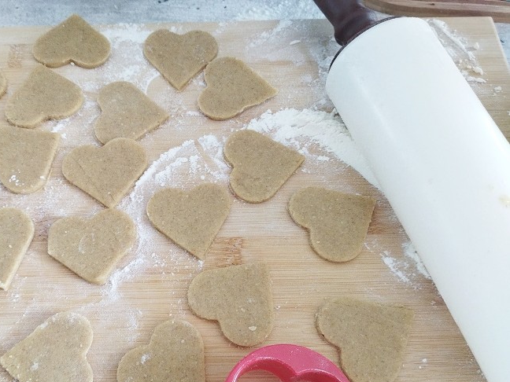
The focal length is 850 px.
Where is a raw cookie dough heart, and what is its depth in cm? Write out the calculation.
Pixel: (367, 338)
Endpoints: (326, 302), (400, 367)
Span in pixels = √((400 − 326)² + (367 − 302)²) = 98 px
Physical span ≈ 5.1 cm
Distance = focal length × physical span ÷ span in pixels = 850 × 5.1 ÷ 98 = 44.2 cm
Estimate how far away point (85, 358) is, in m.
0.439
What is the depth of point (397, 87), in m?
0.463
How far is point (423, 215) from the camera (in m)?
0.447
